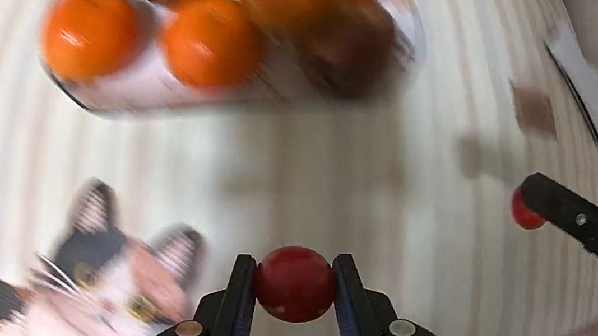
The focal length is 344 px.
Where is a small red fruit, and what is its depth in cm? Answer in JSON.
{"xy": [295, 285], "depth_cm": 10.2}
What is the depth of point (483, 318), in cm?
24.7
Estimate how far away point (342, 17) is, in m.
0.18
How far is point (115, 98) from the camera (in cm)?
19.0
